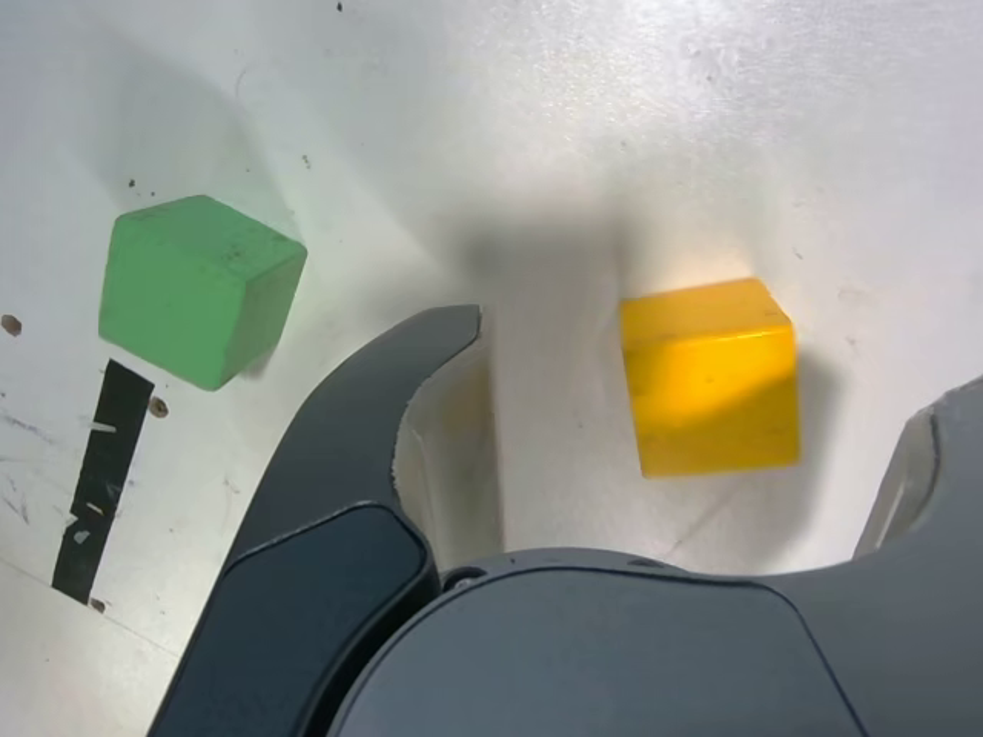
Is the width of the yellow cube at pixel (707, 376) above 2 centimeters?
yes

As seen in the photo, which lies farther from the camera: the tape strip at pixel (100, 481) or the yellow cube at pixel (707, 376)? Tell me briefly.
Looks like the tape strip.

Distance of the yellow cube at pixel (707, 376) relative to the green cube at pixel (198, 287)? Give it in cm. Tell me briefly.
That's roughly 13.8 centimeters.

